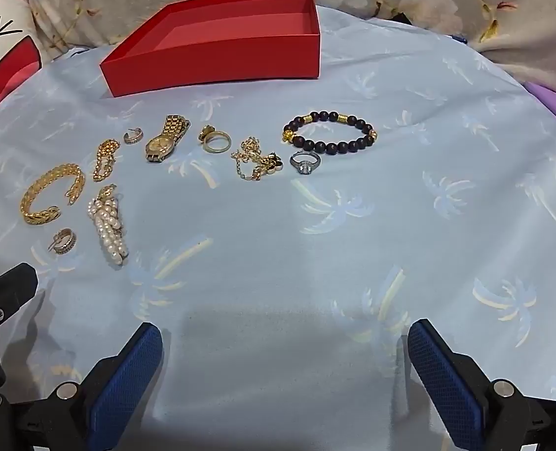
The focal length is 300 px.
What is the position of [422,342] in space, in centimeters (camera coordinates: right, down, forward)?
(5.3, 4.3, 9.8)

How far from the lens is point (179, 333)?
0.405ft

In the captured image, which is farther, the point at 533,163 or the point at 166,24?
the point at 166,24

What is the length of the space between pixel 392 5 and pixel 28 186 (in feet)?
1.98

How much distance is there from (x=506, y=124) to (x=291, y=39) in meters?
0.26

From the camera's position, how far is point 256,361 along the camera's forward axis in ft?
0.38

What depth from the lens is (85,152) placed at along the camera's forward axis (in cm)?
22.7

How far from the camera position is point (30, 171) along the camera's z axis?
21.7 cm

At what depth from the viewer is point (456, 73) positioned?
33.3 cm

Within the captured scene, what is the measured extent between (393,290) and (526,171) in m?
0.19

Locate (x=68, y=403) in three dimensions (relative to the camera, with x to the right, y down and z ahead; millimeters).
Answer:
(-56, 46, 56)

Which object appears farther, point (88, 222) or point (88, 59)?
point (88, 59)

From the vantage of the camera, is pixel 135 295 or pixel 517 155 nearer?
pixel 135 295

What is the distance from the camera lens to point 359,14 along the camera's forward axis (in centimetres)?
45.3

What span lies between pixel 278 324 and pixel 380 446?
0.221 ft

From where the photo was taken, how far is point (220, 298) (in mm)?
135

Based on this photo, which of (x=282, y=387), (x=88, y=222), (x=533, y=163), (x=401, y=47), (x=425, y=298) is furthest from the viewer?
(x=401, y=47)

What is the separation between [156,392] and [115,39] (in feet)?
2.26

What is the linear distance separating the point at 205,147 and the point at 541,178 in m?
0.29

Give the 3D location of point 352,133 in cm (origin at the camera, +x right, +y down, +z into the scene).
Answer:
(5.9, -7.4, 23.0)

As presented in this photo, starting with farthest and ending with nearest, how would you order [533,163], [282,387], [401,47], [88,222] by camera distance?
[401,47]
[533,163]
[88,222]
[282,387]

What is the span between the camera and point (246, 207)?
0.17 meters

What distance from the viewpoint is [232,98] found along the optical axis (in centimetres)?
27.0
